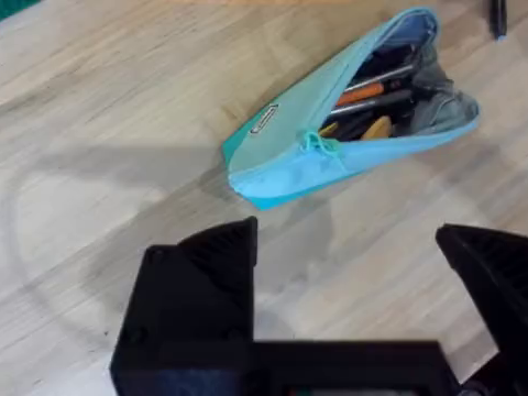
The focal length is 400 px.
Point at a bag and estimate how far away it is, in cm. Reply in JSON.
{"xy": [286, 160], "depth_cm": 31.0}
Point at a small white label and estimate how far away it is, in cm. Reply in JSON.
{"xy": [272, 110], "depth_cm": 35.6}
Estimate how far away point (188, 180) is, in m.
0.377
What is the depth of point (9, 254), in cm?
34.1
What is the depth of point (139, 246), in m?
0.368
